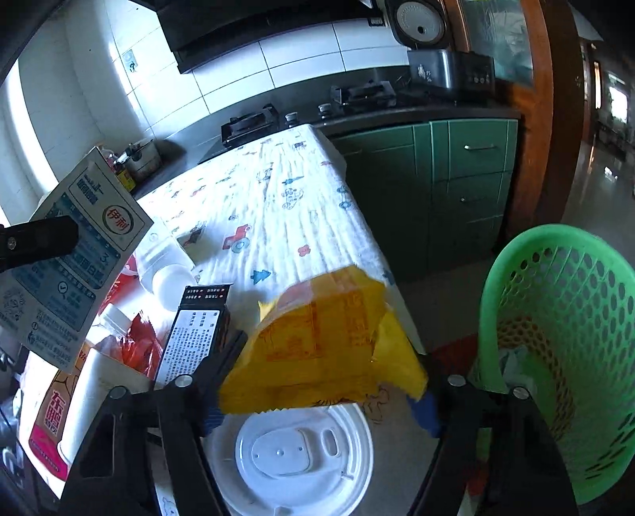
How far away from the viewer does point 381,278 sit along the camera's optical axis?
0.545 ft

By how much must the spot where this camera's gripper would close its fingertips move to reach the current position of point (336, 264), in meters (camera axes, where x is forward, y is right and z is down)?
(0.056, 0.015, -0.041)

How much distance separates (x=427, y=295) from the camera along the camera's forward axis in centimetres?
97.2

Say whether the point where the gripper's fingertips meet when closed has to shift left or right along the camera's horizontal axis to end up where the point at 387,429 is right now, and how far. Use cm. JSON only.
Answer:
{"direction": "right", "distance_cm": 3.5}

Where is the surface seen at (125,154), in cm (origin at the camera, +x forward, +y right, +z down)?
(73.2, -82.9, -50.2)

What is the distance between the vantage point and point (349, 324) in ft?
0.305

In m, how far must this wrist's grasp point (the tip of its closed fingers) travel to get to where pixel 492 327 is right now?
0.117

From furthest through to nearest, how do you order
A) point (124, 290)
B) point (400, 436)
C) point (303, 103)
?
point (303, 103)
point (124, 290)
point (400, 436)

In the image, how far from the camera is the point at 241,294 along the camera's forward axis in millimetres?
191

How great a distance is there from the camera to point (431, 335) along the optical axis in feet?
2.789

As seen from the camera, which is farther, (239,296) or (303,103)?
(303,103)

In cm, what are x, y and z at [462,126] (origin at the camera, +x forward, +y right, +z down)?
(54.4, 44.0, -43.3)

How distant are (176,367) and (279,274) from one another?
0.107 meters

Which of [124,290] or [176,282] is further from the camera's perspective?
[124,290]

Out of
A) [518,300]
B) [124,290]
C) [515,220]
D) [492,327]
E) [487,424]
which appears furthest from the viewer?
[515,220]

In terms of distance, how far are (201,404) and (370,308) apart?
7.3cm

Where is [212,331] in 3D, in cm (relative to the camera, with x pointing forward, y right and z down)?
(15.0, -6.9, 4.1)

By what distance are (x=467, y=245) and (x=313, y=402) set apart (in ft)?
3.451

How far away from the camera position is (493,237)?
2.878ft

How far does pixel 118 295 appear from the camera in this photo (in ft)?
0.803

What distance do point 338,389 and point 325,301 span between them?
1.40 inches

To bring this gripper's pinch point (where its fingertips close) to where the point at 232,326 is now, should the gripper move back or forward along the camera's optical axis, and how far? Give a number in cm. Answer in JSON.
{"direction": "forward", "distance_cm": 4.2}

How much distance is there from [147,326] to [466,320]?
102.2 cm

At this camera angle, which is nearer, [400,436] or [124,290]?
[400,436]

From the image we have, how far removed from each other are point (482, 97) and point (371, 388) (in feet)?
2.978

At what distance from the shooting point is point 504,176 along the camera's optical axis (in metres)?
0.661

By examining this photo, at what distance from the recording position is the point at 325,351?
8.9cm
